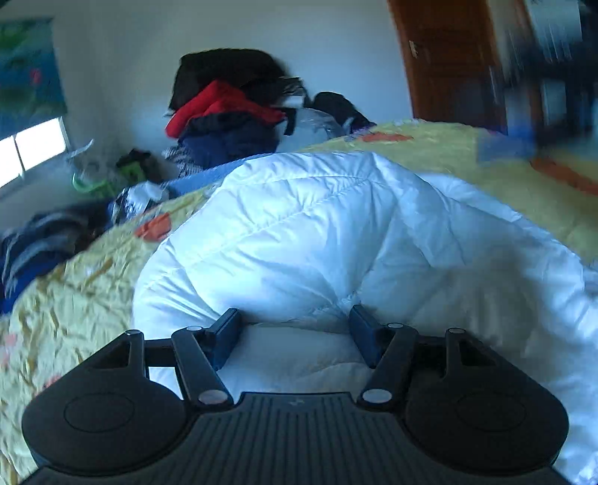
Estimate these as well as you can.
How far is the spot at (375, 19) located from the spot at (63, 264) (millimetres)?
Around 2273 millimetres.
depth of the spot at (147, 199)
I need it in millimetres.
That's 697 millimetres.
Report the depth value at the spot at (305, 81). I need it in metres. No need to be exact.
It's roughly 1.82 metres from the lens.
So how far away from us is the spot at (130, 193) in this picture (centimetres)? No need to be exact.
I'd say 70 centimetres.
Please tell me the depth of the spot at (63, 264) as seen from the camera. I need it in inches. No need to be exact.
I'd estimate 18 inches.
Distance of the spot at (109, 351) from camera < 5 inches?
yes
